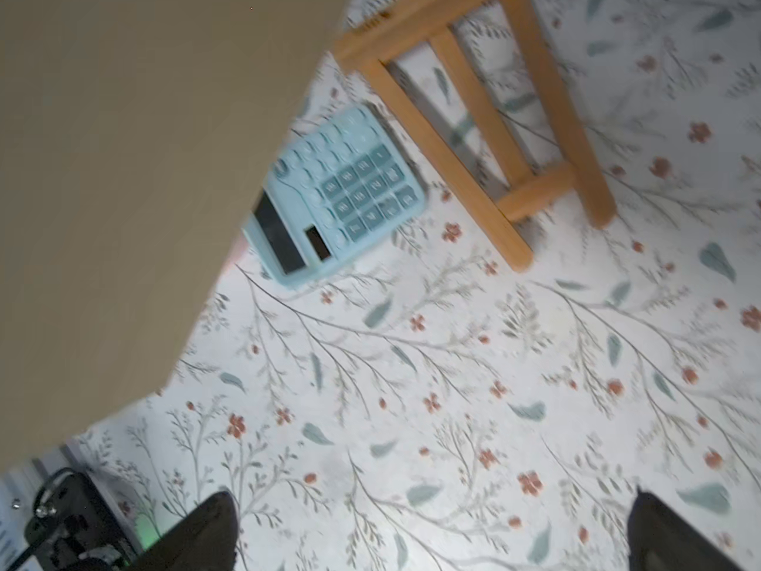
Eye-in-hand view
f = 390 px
Which side of the fingers is the teal calculator on, and how far over?
A: 8.5cm to the right
B: 8.5cm to the left
B: 8.5cm to the left
Please tell me how far I should go up or down in the end effector's frame to center on the teal calculator.
0.8cm up
if the hand moves 10cm straight ahead, does it still fall short of the teal calculator
A: Yes
B: No
A: Yes
